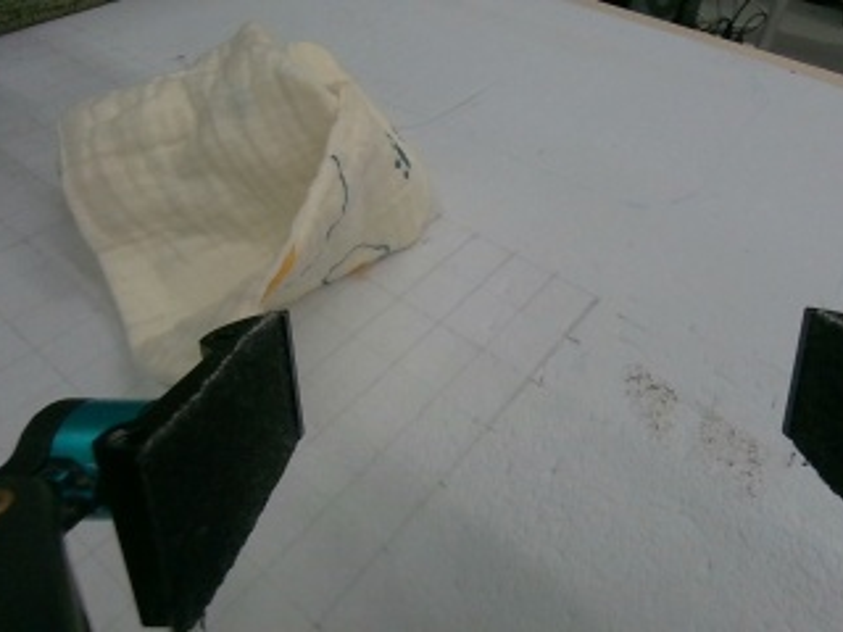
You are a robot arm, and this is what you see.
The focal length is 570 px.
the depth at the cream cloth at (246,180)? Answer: 0.202 m.
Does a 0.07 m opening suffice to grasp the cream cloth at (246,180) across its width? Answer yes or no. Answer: No.
